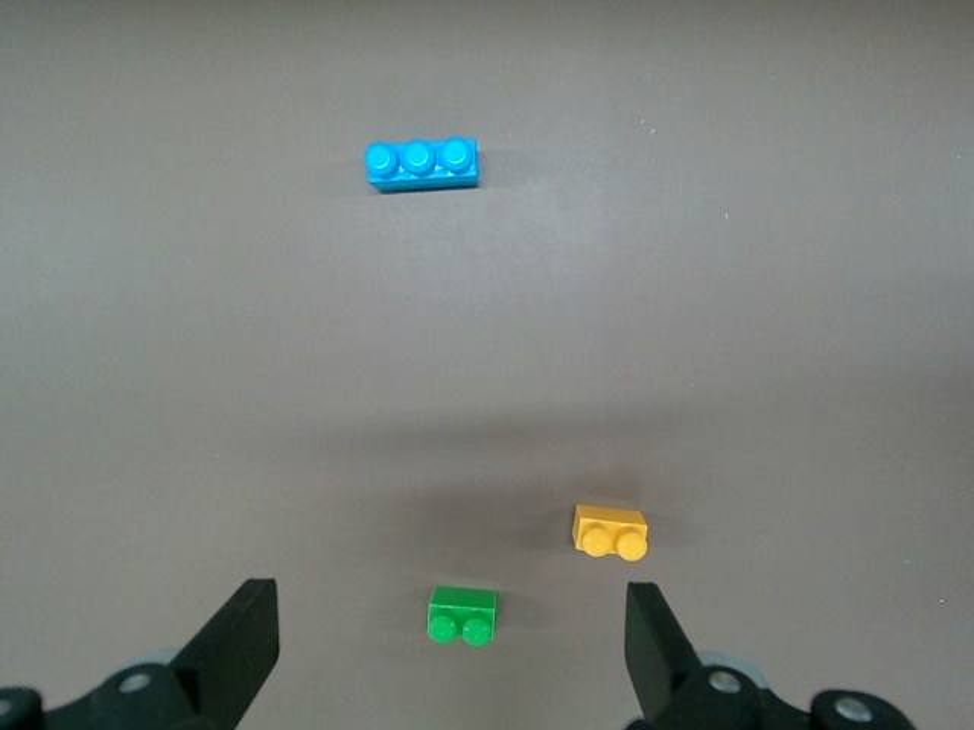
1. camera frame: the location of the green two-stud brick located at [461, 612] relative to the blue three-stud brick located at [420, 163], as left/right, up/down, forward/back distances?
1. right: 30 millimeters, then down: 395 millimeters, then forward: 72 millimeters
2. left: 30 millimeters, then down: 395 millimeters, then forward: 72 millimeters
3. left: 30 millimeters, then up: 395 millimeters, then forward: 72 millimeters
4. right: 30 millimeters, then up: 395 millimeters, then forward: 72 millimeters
1. right: 30 millimeters, then down: 395 millimeters, then forward: 72 millimeters
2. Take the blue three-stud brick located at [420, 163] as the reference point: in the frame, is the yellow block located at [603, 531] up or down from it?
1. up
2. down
2. down
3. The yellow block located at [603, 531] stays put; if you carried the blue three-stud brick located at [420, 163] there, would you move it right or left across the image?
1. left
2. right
2. right
